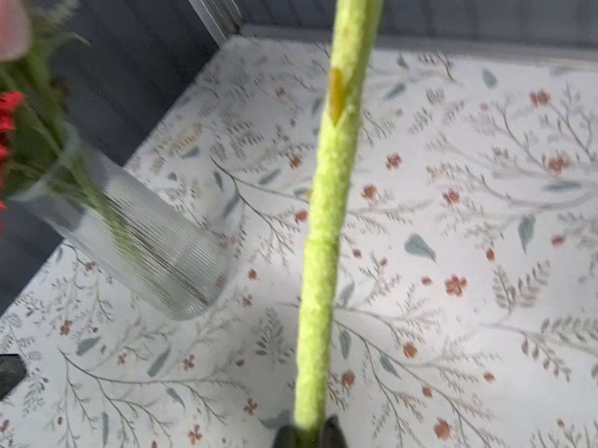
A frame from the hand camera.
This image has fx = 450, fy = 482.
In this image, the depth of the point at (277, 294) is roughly 43.0 cm.
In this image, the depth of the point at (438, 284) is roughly 36.4 cm.
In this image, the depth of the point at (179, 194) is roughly 57.3 cm.
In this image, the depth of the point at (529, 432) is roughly 29.0 cm.
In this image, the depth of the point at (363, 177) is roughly 45.6 cm.
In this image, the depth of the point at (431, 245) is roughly 38.4 cm.
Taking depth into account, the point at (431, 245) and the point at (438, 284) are 3.5 cm apart.
